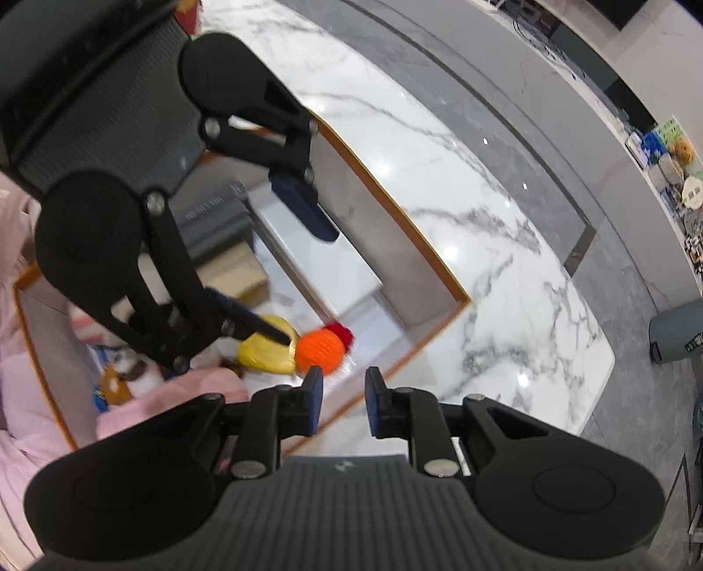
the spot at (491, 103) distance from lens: 119 cm
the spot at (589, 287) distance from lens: 100 cm
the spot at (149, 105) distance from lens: 9 cm
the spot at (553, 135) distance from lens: 117 cm
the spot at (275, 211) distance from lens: 34 cm
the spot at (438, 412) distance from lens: 8 cm
